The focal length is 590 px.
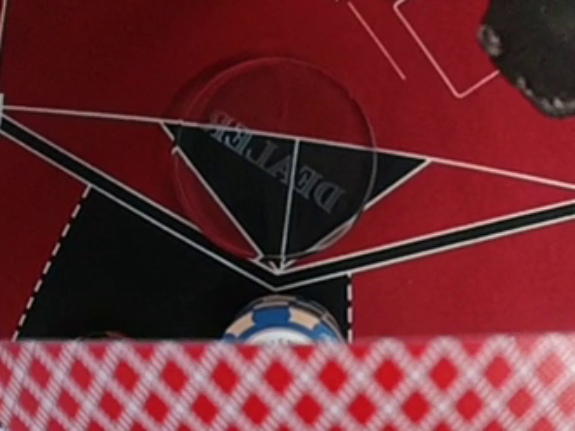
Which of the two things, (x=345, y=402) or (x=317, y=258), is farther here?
(x=317, y=258)

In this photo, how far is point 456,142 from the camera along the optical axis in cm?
17.4

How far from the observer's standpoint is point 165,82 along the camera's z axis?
17.5cm

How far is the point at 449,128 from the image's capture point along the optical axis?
0.17 meters

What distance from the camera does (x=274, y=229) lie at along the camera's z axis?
6.97 inches

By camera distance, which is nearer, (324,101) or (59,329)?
(324,101)

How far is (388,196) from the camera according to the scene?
0.585 ft

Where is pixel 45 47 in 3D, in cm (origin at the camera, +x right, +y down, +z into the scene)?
(-7.9, -5.5, 17.5)

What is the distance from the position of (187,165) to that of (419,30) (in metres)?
0.08

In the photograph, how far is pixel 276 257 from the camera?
7.08 inches

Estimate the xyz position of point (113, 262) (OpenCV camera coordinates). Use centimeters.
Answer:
(-5.7, 1.4, 18.6)

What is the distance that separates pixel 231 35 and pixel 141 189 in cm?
5.5

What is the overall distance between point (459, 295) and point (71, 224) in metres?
0.13

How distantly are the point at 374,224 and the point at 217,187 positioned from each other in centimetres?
5.0

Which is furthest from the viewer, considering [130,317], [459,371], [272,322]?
[130,317]

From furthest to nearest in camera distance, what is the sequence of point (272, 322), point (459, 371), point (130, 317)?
point (130, 317) > point (272, 322) > point (459, 371)

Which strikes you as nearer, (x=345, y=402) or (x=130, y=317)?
(x=345, y=402)

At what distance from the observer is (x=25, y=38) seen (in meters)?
0.17

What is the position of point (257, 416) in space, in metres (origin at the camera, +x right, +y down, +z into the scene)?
(-0.002, 0.015, 0.041)

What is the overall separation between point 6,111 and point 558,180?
7.17 inches

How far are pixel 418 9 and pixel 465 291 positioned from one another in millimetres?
91

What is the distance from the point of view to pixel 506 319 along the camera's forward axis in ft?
0.60

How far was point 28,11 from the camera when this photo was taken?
17.3 centimetres
